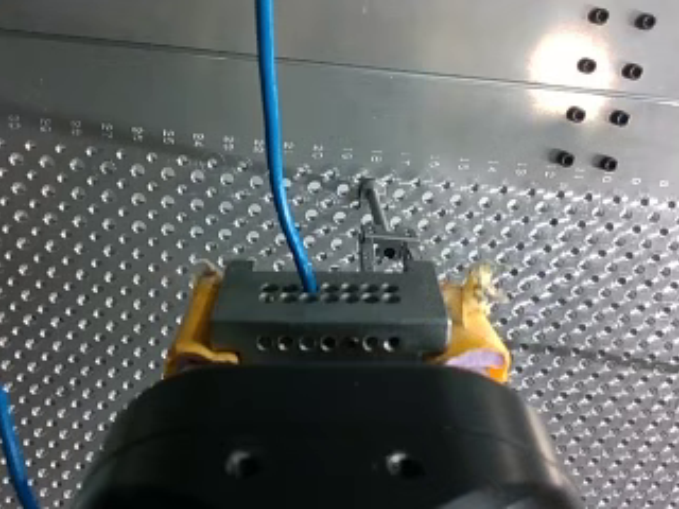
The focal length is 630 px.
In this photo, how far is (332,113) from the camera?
431 mm

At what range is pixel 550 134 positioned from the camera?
447mm

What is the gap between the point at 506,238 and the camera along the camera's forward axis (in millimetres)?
473

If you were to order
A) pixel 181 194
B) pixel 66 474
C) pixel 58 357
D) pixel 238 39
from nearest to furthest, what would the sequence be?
pixel 238 39, pixel 181 194, pixel 58 357, pixel 66 474

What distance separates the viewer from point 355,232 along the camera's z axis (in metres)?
0.472

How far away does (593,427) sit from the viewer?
545 millimetres

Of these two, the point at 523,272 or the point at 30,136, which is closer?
the point at 30,136

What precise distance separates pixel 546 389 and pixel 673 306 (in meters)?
0.117

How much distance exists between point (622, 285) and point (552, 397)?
111 mm

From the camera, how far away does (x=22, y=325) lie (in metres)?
0.465

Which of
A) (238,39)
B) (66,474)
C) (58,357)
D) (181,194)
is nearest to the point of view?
(238,39)

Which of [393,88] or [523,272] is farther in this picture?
[523,272]

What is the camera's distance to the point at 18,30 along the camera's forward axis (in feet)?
1.310

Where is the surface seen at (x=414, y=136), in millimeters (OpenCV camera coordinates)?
(52, -81, 440)

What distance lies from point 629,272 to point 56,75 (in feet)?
1.410

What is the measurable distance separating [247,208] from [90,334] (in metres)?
0.151

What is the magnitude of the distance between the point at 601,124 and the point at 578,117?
0.018 meters

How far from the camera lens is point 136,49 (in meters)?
0.405

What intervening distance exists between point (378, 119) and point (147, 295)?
208 mm

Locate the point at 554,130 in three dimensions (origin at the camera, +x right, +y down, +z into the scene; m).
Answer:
(0.149, -0.086, 0.446)

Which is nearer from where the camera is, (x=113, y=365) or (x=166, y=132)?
(x=166, y=132)

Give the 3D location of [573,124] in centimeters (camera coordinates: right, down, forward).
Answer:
(16.2, -9.0, 44.6)

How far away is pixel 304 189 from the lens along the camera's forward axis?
45.7 centimetres
